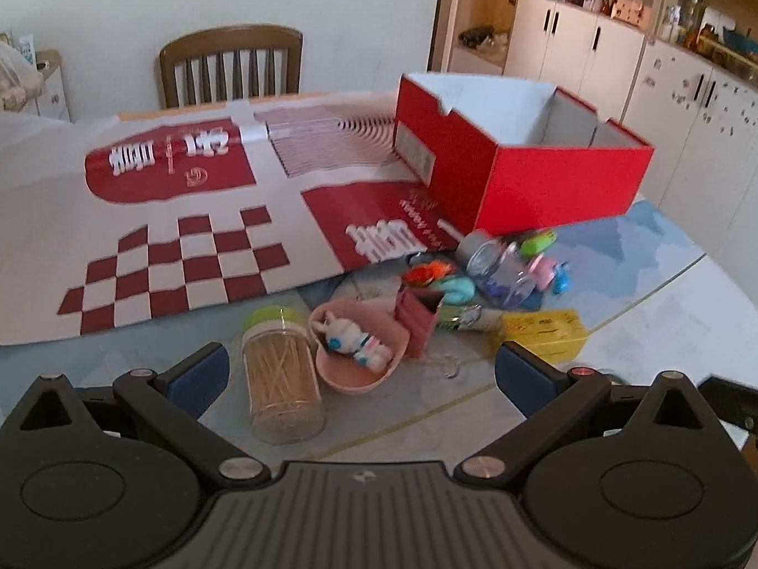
### Does dragging the open red box located at <528, 166> leftward take it away from the middle of the image?
no

### If this photo were printed as a transparency, would the yellow box located at <544, 335> appear on the left or right when viewed face-up?
right

### Suppose the picture is rotated 270 degrees clockwise. Is the open red box located at <528, 166> then in the top or bottom half?
top

### For a grab at the centre of this view, which way would the grab be too far relative to the yellow box located at <544, 335>, left or right?
left

